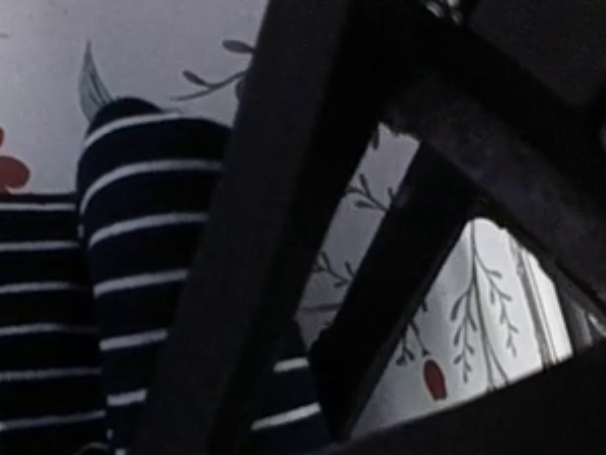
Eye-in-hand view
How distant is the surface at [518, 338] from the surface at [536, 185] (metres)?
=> 0.097 meters
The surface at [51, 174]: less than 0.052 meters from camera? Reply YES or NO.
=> NO
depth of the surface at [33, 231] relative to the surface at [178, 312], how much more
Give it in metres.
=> 0.032 meters
